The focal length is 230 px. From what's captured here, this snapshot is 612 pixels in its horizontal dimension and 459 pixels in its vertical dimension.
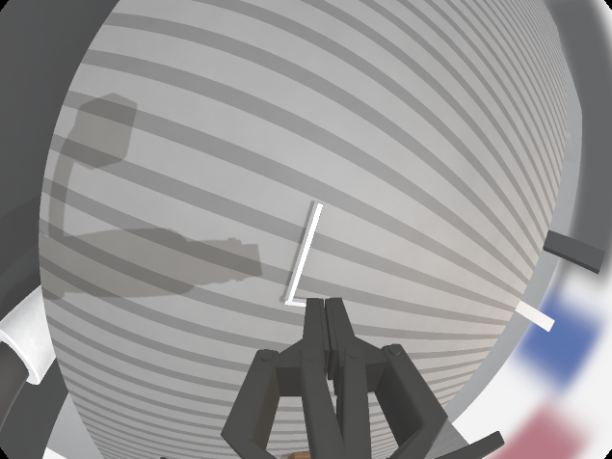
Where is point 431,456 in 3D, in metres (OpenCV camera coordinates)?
(0.803, 1.457, 0.831)

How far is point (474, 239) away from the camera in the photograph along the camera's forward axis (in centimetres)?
21.7

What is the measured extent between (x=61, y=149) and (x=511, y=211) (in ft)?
1.557

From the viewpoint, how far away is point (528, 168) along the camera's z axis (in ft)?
0.749

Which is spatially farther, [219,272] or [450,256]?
[450,256]

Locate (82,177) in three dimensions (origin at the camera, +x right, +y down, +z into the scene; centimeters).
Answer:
(-15.1, -3.5, 10.4)

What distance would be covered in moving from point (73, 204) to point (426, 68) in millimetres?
294

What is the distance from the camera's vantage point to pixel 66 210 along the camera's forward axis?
0.104 metres

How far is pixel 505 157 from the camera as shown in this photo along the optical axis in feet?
0.668

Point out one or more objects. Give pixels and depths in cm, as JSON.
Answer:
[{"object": "hex key", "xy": [303, 257], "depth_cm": 15.7}]

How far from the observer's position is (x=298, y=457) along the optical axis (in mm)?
248

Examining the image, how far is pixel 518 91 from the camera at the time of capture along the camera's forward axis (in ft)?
0.619

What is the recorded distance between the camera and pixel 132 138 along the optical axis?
0.361 ft

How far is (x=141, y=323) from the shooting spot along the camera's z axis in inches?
5.58

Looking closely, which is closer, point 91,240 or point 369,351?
point 369,351

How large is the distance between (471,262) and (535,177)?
215 millimetres

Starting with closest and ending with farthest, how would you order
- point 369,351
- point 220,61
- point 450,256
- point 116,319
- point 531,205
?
point 369,351 → point 220,61 → point 116,319 → point 450,256 → point 531,205

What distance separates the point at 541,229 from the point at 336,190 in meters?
0.460
